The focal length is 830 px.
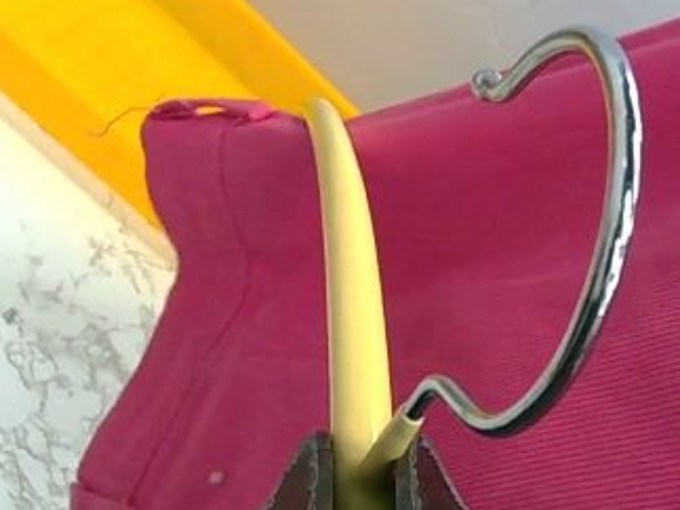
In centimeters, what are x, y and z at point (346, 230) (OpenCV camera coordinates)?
(0.2, -0.5, 18.3)

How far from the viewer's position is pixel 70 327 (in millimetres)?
570

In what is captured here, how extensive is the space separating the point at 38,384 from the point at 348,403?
0.437 meters

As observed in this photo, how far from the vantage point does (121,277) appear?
0.619m

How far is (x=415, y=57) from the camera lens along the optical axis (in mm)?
817

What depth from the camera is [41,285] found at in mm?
575

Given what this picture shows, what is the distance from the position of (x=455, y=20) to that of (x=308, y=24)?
0.146 m

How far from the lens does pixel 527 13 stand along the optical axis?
29.94 inches

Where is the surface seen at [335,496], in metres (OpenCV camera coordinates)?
(-0.001, 0.036, 0.120)

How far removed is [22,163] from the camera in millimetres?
624

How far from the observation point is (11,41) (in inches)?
24.10

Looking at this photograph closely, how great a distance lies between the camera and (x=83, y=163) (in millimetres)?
657

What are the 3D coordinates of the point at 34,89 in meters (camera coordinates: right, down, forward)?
(-0.224, -0.120, 0.633)

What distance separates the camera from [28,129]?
0.646 meters
